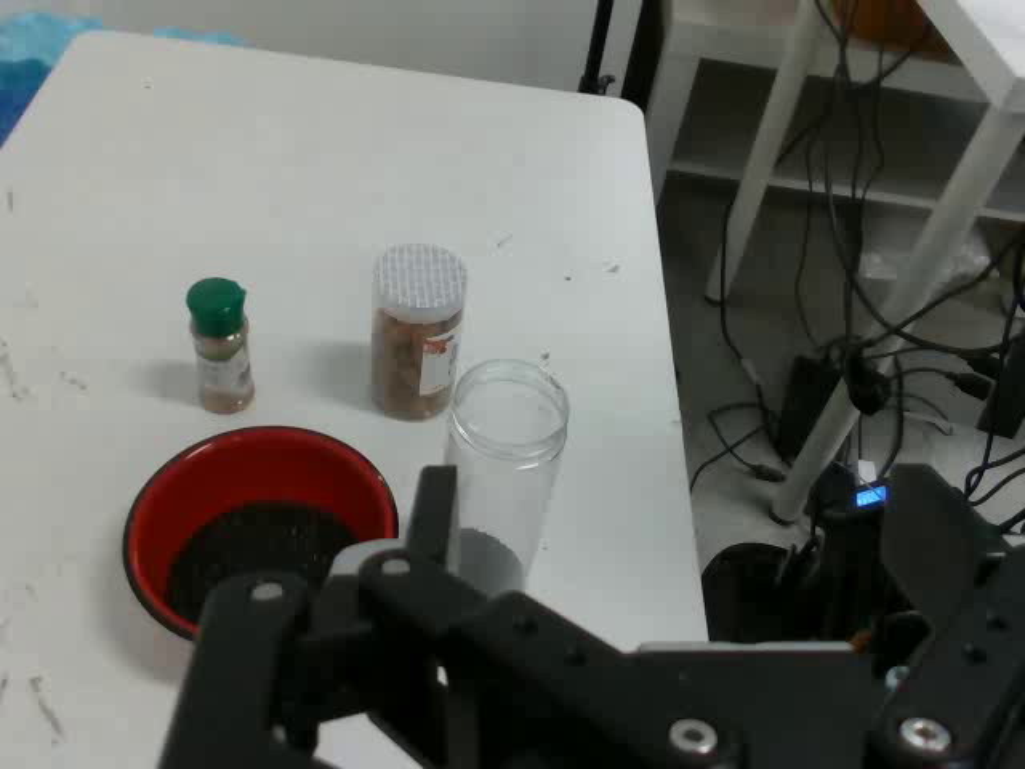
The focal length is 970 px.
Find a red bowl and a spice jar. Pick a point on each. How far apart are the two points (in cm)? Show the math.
Red bowl: pixel (233, 468), depth ≈ 62.1 cm
Spice jar: pixel (418, 279), depth ≈ 64.8 cm
Gap in the image plane ≈ 17.0 cm
Depth gap = 64.8 − 62.1 = 2.7 cm
Straight-line distance = √(gap in the image plane² + depth gap²) = √(17.0² + 2.7²) = 17.2 cm
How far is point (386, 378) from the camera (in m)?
0.693
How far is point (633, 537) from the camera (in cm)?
67.2
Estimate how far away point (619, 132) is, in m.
1.008
